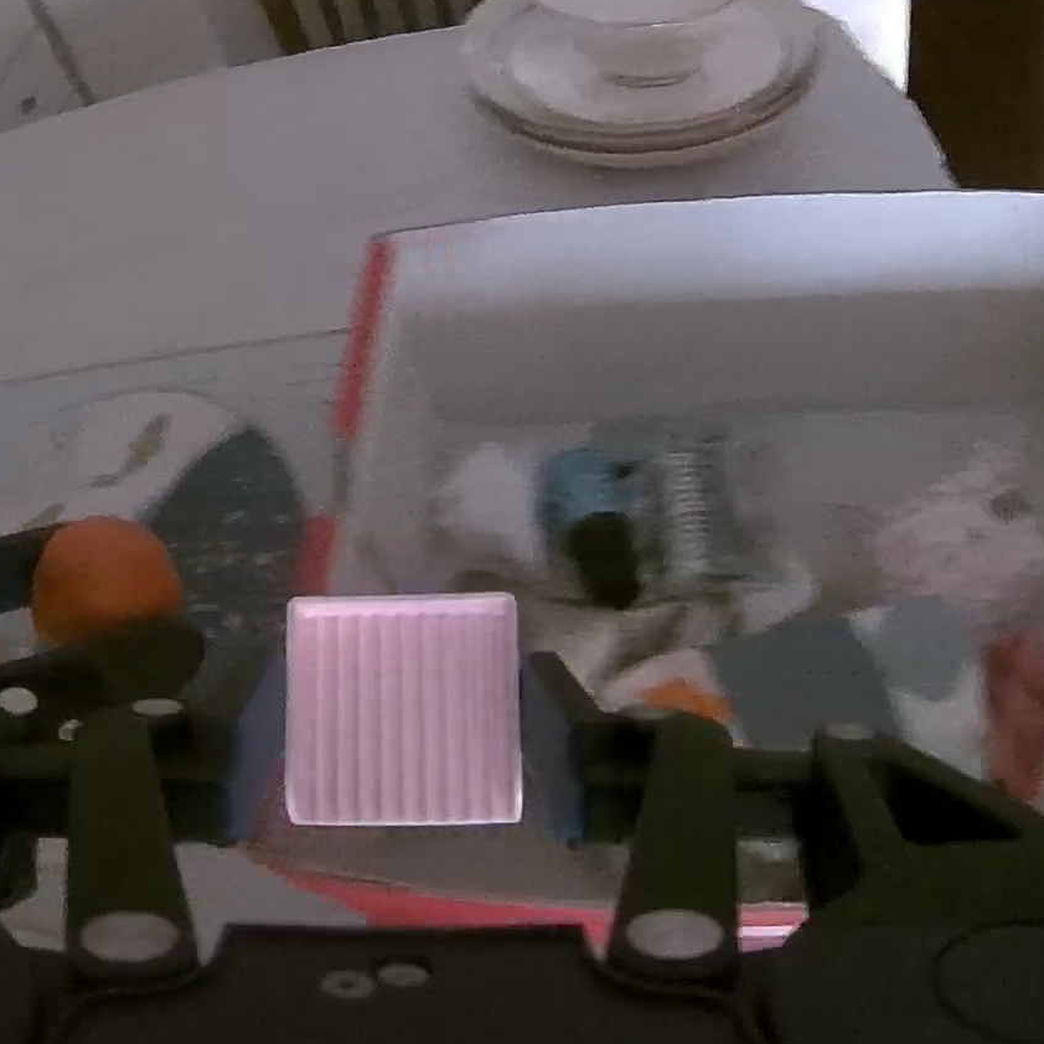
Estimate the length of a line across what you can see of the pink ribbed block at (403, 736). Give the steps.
True size ≈ 3.7 cm
Edges: (400, 597), (405, 825)
Size in the image = √((405 − 400)² + (825 − 597)²) = 228 px
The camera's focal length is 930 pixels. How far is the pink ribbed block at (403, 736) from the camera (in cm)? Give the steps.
Distance from the camera = focal length × true size / size in the image = 930 × 3.7 / 228 = 15.1 cm
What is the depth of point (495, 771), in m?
0.14
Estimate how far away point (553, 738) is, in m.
0.11
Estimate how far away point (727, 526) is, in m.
0.31
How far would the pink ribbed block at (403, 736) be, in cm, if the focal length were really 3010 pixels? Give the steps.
Distance from the camera = focal length × true size / size in the image = 3010 × 3.7 / 228 = 48.8 cm
